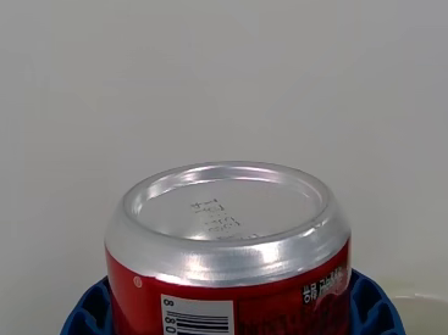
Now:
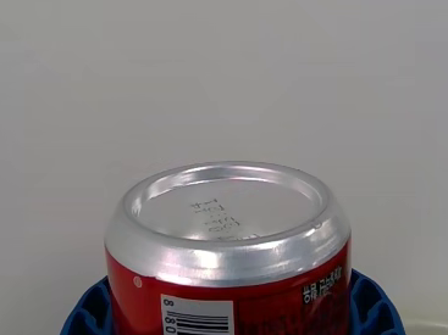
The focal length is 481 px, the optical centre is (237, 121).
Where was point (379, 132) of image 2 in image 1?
[365, 144]
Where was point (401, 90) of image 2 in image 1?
[383, 106]
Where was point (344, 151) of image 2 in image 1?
[336, 165]
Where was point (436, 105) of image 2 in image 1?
[416, 112]
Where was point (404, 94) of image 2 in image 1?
[386, 109]
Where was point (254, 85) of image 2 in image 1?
[254, 127]
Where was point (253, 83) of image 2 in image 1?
[252, 125]
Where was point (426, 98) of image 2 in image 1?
[407, 108]
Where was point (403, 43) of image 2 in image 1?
[383, 67]
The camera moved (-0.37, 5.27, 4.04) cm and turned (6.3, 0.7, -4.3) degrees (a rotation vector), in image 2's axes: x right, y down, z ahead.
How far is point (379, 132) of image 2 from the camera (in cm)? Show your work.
In image 1: (365, 144)
Lens distortion: small
With the camera's turn undone = (365, 144) rotated by (-6.3, -0.7, 4.3) degrees = (356, 207)
Disparity in y = 207 − 132 = 75 px
Pixels from centre = 207 − 121 = 86 px
Depth = (focal length × move down − pixels from centre × move ahead) ÷ disparity = (481 × 5.27 − 86 × 4.04) ÷ 75 = (2534.87 − 347.44) ÷ 75 = 2187.43 ÷ 75 = 29.2 cm
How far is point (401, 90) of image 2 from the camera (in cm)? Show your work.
In image 1: (383, 106)
Lens distortion: small
With the camera's turn undone = (383, 106) rotated by (-6.3, -0.7, 4.3) degrees = (376, 170)
Disparity in y = 170 − 90 = 80 px
Pixels from centre = 170 − 121 = 49 px
Depth = (focal length × move down − pixels from centre × move ahead) ÷ disparity = (481 × 5.27 − 49 × 4.04) ÷ 80 = (2534.87 − 197.96) ÷ 80 = 2336.91 ÷ 80 = 29.2 cm
